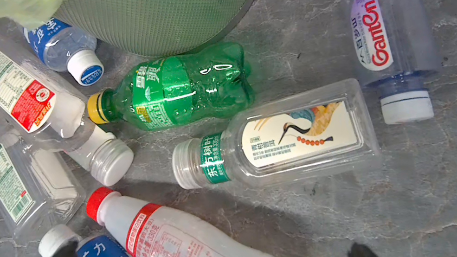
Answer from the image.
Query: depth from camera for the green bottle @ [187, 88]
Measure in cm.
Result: 26.3
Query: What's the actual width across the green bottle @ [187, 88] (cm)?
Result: 5.7
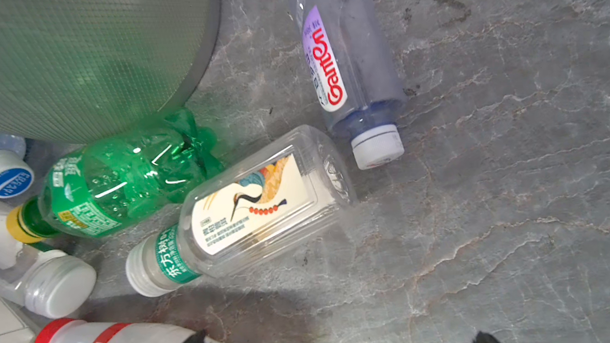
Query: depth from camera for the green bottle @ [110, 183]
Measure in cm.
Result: 20.1
